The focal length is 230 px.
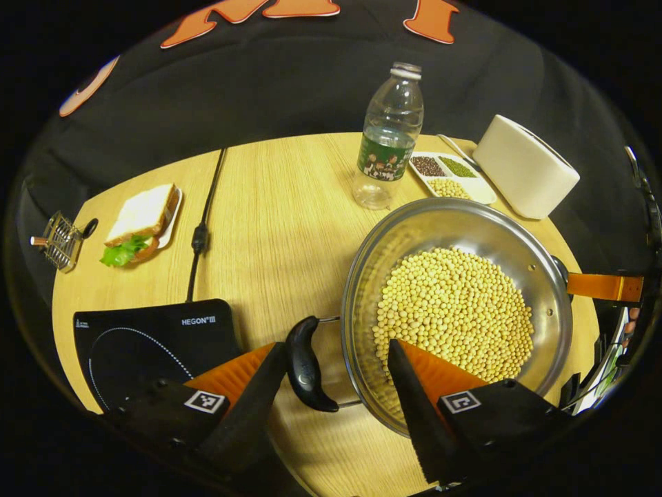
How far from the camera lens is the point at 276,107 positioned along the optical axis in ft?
1.090

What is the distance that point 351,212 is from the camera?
291mm

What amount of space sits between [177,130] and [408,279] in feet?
1.737

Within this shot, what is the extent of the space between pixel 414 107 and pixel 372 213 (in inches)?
6.57

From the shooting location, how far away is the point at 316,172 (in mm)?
334

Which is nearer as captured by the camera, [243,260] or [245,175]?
[243,260]

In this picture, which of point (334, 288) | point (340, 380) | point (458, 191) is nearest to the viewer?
point (340, 380)

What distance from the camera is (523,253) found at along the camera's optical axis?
18.7 cm

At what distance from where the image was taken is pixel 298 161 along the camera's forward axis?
349 millimetres

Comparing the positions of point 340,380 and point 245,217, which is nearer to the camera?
point 340,380

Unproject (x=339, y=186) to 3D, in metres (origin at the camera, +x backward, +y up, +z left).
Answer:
(-0.319, 0.106, -0.013)

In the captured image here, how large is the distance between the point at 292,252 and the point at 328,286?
0.062 metres

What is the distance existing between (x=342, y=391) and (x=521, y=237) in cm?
26.7

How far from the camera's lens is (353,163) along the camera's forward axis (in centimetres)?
35.6

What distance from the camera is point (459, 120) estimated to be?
17.93 inches

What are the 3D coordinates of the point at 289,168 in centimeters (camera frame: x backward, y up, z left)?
(-33.7, 15.0, 6.8)

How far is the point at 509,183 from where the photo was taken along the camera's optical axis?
303 mm

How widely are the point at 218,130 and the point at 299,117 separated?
16.9cm

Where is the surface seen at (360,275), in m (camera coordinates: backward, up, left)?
(-0.156, -0.022, -0.022)

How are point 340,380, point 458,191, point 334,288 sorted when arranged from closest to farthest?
1. point 340,380
2. point 334,288
3. point 458,191

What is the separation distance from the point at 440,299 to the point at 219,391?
211 millimetres

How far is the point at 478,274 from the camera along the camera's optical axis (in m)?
0.216

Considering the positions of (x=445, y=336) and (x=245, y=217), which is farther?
(x=245, y=217)
